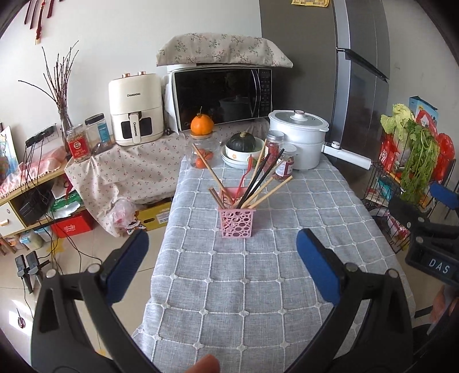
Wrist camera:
1. Horizontally, relative to the pink holder seen at (x=236, y=220), is the white electric pot seen at (x=305, y=130) left or right in the picture?
Right.
2. In the wrist camera's frame, what's the left/right, up/down and forward/back translation from the pink holder seen at (x=236, y=220) to the green squash seen at (x=243, y=141)? A rough figure will do.
Right by 43 mm, up by 222 mm, forward by 244 mm.
3. As seen in the frame, should the white electric pot seen at (x=305, y=130) be carried up or down to reach the pink holder seen at (x=236, y=220)?
Down.
4. At a 200 mm opening, is the green squash too wide for the gripper fingers? (Y/N)
N.
